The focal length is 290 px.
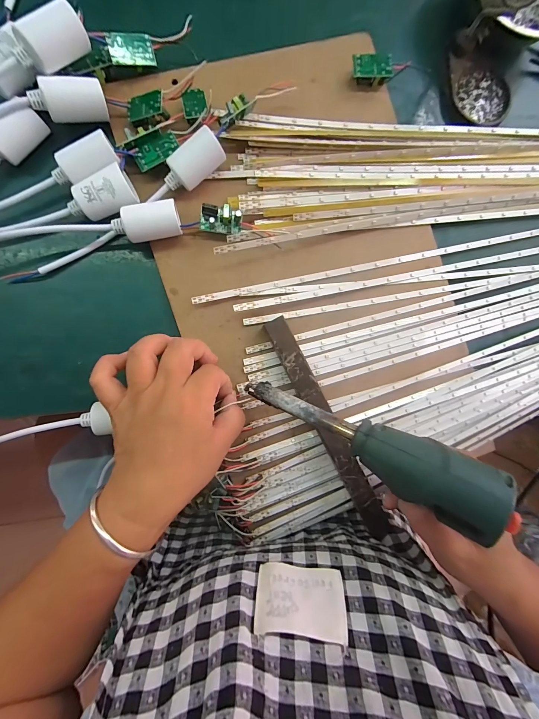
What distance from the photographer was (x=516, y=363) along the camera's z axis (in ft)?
0.972

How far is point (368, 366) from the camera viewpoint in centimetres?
28.3

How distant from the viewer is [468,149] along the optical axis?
283mm

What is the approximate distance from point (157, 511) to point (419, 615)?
178 millimetres

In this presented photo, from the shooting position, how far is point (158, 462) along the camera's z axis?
193mm

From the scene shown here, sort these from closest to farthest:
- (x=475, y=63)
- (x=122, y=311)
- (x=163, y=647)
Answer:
(x=163, y=647), (x=122, y=311), (x=475, y=63)

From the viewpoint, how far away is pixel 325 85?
27.8 centimetres

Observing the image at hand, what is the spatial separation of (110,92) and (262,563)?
0.406 meters

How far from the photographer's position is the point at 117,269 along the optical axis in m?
0.259

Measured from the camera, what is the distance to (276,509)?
276 mm

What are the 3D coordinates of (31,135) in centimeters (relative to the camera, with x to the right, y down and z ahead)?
(-19.3, -18.2, 23.7)

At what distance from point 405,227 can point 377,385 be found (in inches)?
6.23

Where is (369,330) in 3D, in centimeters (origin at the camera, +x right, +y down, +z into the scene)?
(9.7, -2.8, 28.3)

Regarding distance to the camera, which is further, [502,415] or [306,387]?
[502,415]

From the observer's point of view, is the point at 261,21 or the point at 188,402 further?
the point at 261,21

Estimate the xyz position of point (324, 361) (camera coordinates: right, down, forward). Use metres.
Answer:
(0.052, 0.002, 0.278)

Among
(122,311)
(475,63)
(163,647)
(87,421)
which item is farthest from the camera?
(475,63)

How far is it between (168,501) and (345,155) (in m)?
0.321

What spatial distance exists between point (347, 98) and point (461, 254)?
0.620ft

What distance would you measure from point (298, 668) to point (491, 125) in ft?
1.585

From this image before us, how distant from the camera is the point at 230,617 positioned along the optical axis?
0.586ft

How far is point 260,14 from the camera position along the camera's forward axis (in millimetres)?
291

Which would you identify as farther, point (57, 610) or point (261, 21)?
point (261, 21)
